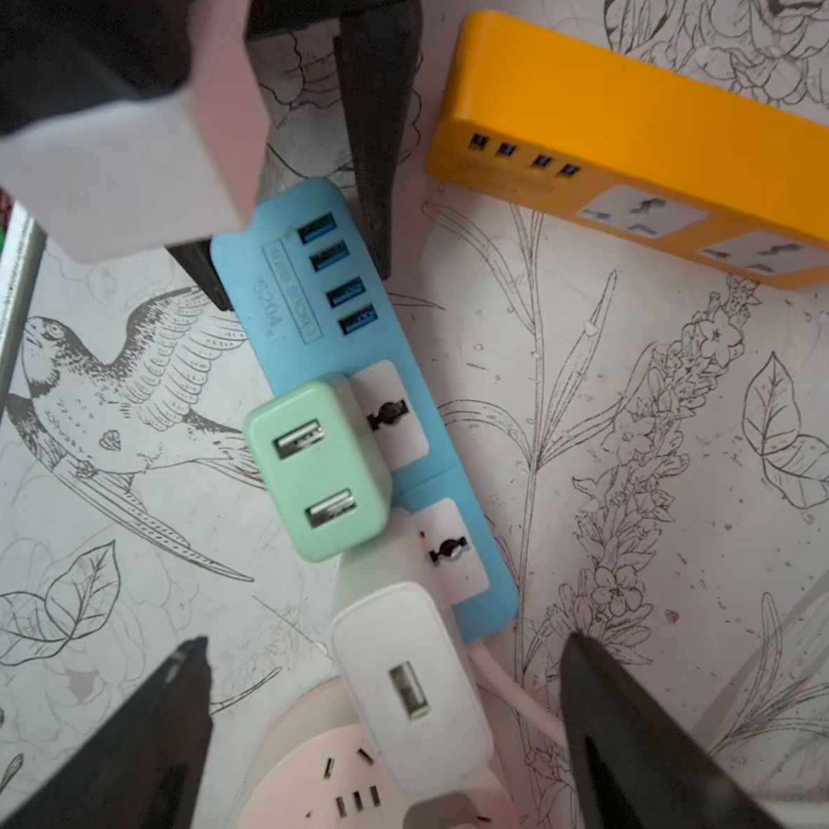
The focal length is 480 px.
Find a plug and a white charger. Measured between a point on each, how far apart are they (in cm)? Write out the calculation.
Plug: pixel (320, 469), depth ≈ 12.5 cm
White charger: pixel (410, 686), depth ≈ 11.3 cm
Gap in the image plane ≈ 5.2 cm
Depth gap = 12.5 - 11.3 = 1.2 cm
Straight-line distance = sqrt(gap in the image plane^2 + depth gap^2) = sqrt(5.2^2 + 1.2^2) = 5.3 cm
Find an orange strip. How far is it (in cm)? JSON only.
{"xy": [660, 144], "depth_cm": 14.7}
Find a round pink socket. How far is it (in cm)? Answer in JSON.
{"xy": [307, 782], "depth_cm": 17.3}
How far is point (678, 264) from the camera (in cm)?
19.9
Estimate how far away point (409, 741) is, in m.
0.11
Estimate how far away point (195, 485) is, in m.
0.19
